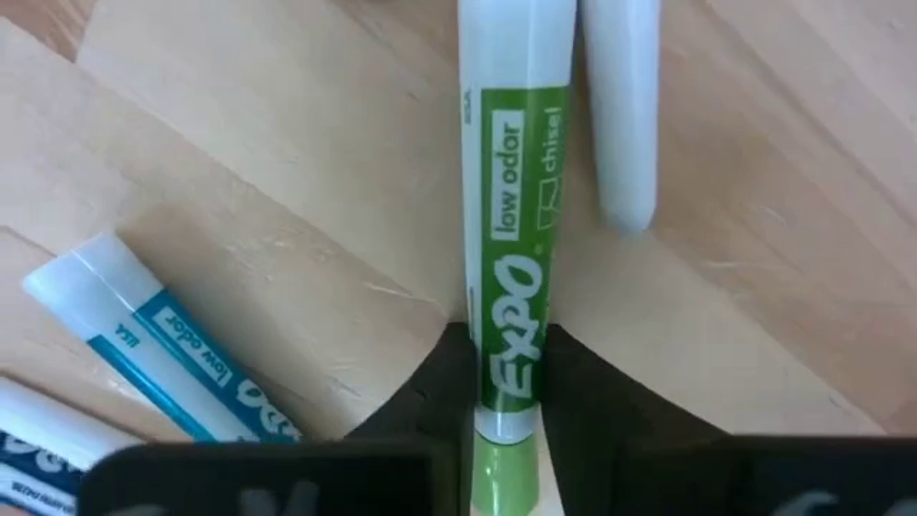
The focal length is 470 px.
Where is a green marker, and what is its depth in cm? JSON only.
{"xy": [512, 245], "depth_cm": 8.0}
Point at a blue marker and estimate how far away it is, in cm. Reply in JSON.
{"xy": [158, 344], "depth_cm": 9.3}
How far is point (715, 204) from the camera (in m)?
0.090
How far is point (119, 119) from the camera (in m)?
0.089
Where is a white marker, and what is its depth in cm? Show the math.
Location: (623, 116)
Edge pixels: (592, 116), (656, 116)
Size in pixels = 656 - 592 = 64 px
Real size ≈ 1.0 cm
Distance = focal length × real size / size in pixels = 470 × 1.0 / 64 = 7.3 cm
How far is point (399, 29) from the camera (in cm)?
8.0
